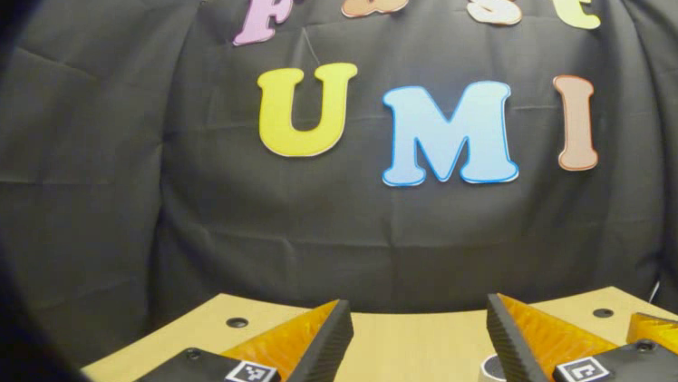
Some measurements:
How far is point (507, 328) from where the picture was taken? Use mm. Approximately 94 millimetres.
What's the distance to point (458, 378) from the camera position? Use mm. Approximately 416 millimetres.
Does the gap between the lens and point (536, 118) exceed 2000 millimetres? No.
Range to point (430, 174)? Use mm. Approximately 848 millimetres.
